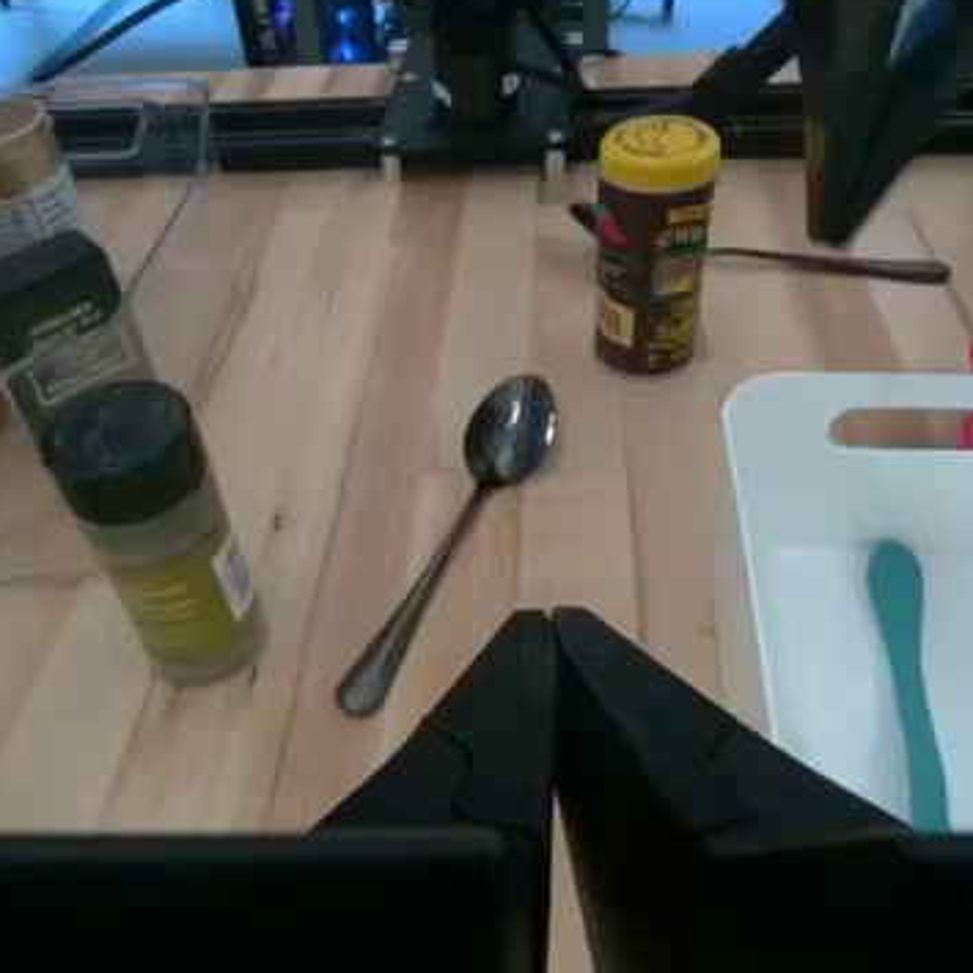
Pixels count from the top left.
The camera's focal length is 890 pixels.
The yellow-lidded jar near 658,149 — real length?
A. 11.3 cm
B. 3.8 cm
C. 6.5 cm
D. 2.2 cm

A

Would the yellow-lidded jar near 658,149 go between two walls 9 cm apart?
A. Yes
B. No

A

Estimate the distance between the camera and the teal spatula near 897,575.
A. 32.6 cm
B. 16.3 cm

A

